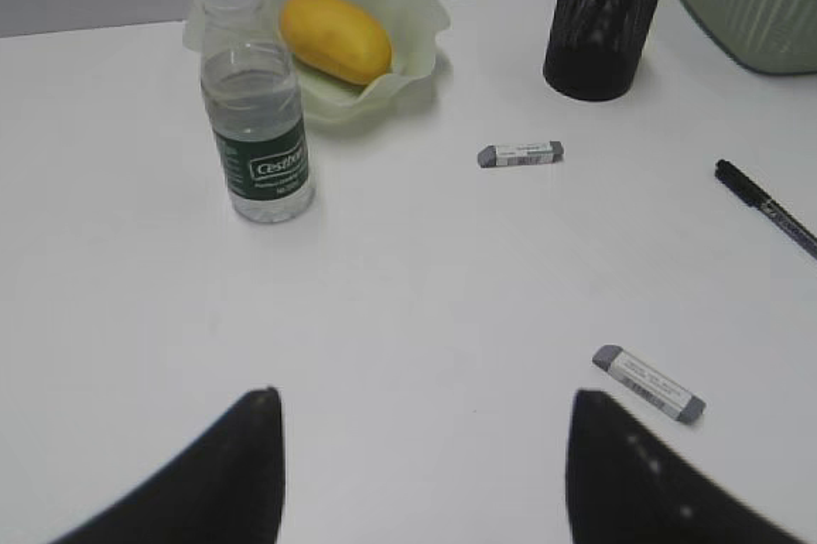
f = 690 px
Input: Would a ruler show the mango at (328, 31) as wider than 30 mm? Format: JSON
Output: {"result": true}
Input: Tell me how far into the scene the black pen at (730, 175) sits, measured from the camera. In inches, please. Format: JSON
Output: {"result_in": 20.7}
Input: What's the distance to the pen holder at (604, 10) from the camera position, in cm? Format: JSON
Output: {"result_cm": 53.5}
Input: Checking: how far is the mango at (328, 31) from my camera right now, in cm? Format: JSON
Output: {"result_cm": 56.6}
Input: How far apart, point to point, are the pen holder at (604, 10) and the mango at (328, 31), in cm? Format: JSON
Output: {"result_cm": 21.7}
